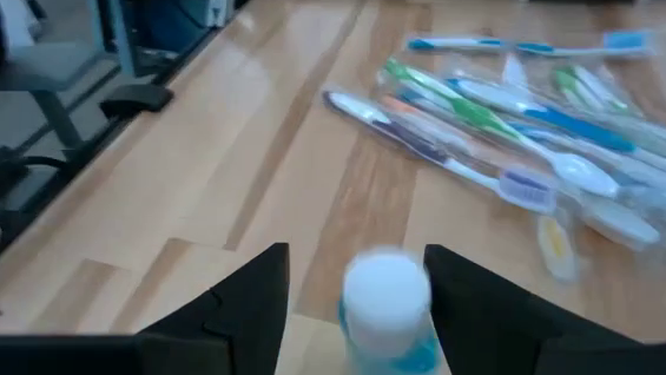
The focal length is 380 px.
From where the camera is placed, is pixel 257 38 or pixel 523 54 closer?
pixel 523 54

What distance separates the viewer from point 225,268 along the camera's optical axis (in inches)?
8.16

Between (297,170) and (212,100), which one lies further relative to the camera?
(212,100)

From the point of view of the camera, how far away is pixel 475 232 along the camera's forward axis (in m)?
0.212

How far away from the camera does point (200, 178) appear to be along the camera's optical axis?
256mm

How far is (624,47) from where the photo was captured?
30.9 centimetres

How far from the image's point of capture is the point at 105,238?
22.7 cm

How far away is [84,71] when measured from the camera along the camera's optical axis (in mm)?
511

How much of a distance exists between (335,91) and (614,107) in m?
0.192

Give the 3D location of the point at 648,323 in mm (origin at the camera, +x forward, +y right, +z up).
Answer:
(172, 140, -60)

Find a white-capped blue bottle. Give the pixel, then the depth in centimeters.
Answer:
[386,316], 8.7 centimeters

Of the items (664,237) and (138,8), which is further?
(138,8)

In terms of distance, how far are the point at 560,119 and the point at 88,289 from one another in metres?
0.287

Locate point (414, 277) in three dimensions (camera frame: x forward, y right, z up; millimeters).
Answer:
(93, 20, -22)

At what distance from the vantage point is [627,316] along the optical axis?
17.5 cm

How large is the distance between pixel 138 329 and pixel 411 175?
17.7 cm

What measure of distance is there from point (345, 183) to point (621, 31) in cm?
29.9

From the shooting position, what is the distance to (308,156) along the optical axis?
264mm
